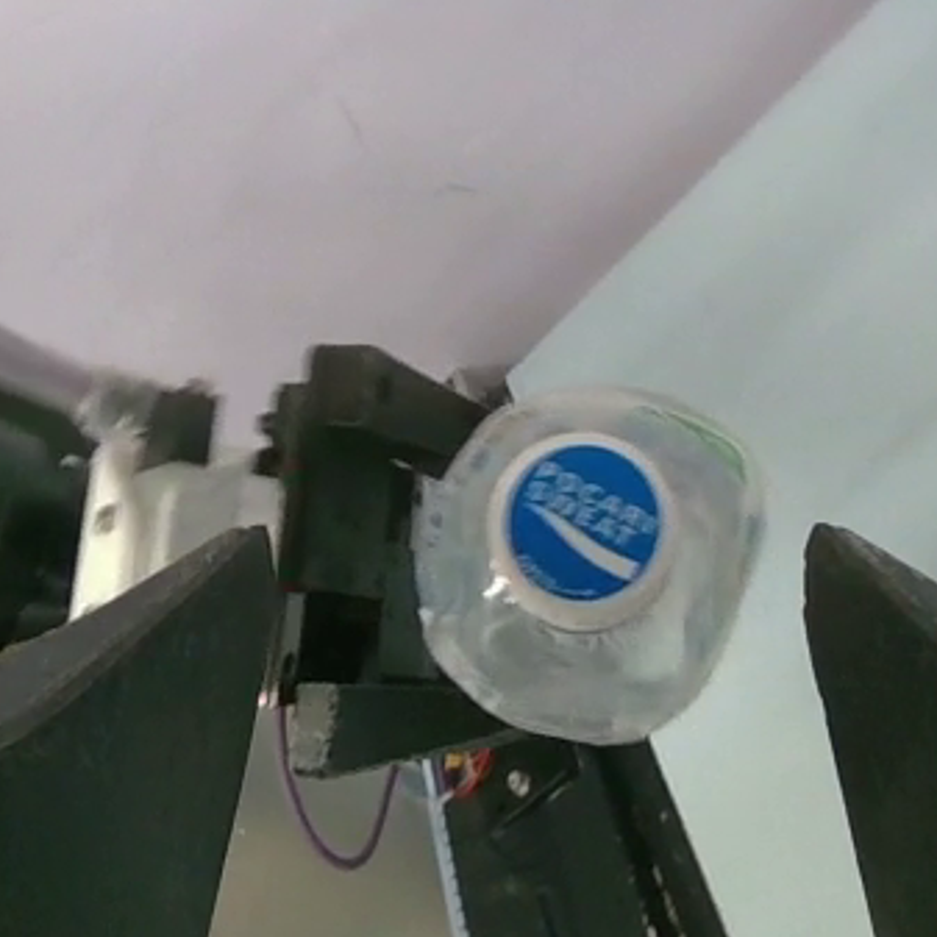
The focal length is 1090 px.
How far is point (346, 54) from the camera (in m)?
0.766
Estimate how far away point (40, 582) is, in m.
0.273
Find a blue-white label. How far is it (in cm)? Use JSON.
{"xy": [579, 512], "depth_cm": 19.0}
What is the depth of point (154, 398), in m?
0.217
